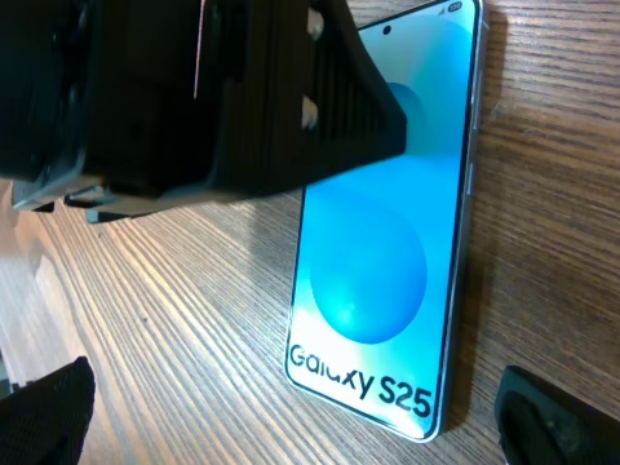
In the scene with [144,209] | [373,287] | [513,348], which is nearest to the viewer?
[144,209]

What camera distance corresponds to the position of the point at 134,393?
272 millimetres

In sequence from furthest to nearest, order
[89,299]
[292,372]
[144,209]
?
1. [89,299]
2. [292,372]
3. [144,209]

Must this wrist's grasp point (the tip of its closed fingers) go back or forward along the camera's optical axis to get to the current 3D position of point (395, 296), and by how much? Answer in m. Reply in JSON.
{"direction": "forward", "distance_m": 0.048}

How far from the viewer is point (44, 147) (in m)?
0.093

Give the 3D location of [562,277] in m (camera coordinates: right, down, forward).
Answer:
(0.071, 0.012, 0.119)

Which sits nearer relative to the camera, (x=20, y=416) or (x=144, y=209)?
(x=20, y=416)

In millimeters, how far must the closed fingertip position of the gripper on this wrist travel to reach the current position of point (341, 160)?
57

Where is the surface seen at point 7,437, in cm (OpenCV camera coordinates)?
(-4.9, 3.3, 6.6)

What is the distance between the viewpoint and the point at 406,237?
0.143m

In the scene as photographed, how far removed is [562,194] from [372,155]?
5.5 cm

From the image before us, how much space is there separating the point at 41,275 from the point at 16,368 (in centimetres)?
12.6

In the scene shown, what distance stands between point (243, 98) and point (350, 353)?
106 millimetres

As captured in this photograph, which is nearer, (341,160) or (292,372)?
(341,160)

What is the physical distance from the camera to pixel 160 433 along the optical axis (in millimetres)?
248

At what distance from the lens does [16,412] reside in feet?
0.223

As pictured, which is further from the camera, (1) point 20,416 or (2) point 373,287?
(2) point 373,287

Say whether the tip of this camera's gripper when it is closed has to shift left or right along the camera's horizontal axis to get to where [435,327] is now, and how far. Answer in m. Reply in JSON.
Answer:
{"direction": "right", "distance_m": 0.043}

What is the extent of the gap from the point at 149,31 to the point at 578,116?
0.115m

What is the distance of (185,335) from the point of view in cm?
23.9

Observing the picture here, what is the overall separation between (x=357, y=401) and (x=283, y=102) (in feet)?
0.364

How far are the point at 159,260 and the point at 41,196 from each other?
0.166 metres

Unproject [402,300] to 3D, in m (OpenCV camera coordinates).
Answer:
(0.031, 0.023, 0.141)

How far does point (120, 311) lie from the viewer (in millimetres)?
297

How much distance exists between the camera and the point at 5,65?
0.081m

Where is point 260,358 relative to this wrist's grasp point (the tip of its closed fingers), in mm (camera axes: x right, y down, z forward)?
(-20, 25, 102)

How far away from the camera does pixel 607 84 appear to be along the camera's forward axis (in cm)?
11.6
